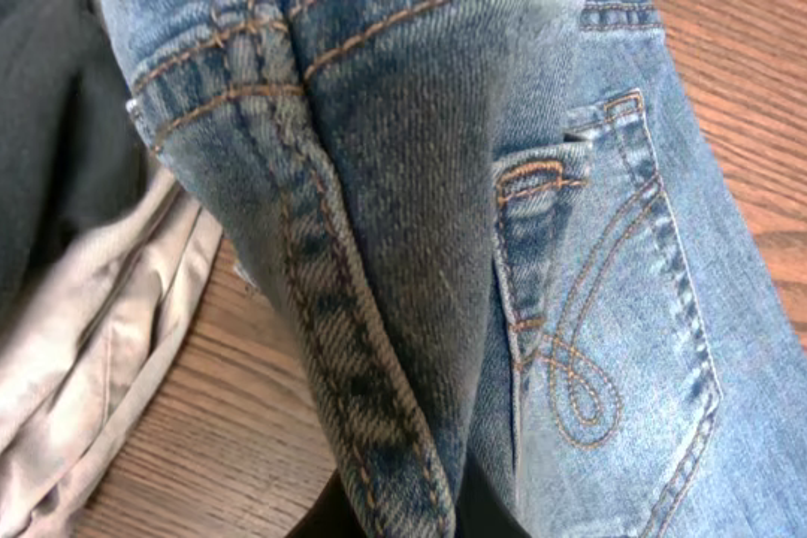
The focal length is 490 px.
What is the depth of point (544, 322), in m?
0.186
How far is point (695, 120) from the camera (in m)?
0.186
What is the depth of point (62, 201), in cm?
12.3
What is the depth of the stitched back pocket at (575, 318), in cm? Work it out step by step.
Real span ≈ 7.4 cm
Edge pixels: (510, 324), (696, 308)
Span in pixels = √((696 − 510)² + (324 − 308)²) = 187 px
Distance = focal length × real span ÷ span in pixels = 490 × 7.4 ÷ 187 = 19.4 cm
